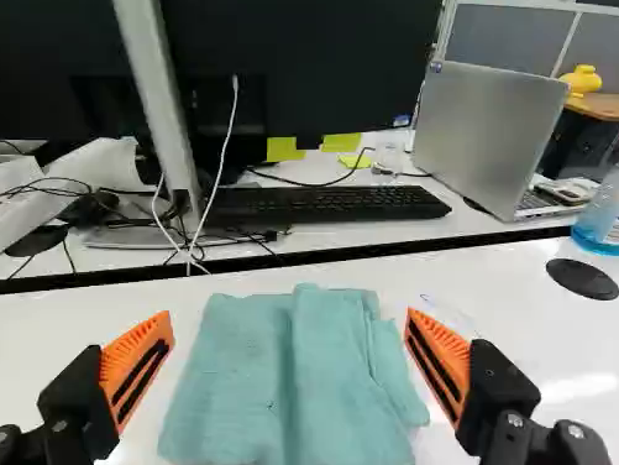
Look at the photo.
**Say how far the laptop @ x=487, y=130 is from the keyboard @ x=328, y=204.**
Around 0.317 metres

**Please compare the laptop @ x=487, y=130 and the folded green towel @ x=289, y=390 and say which is nearer to the camera.**
The folded green towel

**distance from point x=353, y=409 to the folded green towel @ x=289, y=390?**
Around 0.059 metres

**Give the 3D distance separating point x=577, y=118 and point x=367, y=433.**
Around 2.598 metres

**Is it more than 1 metre from the camera to the keyboard @ x=328, y=204?**
No

**How much farther from the camera is point x=486, y=56 than point x=267, y=370?**
Around 1.749 metres

